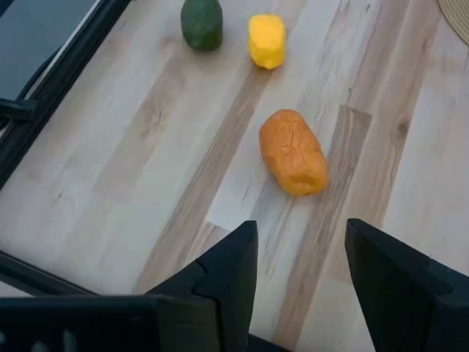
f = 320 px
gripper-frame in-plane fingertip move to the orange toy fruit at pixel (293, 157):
Right: 1.0 centimeters; down: 2.8 centimeters
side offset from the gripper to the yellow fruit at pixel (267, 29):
Left: 1.7 centimeters
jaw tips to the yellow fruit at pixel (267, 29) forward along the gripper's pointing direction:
30.0 centimeters
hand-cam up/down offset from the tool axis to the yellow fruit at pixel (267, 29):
Up: 9.3 centimeters
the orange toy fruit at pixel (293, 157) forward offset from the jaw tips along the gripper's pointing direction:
19.4 centimeters
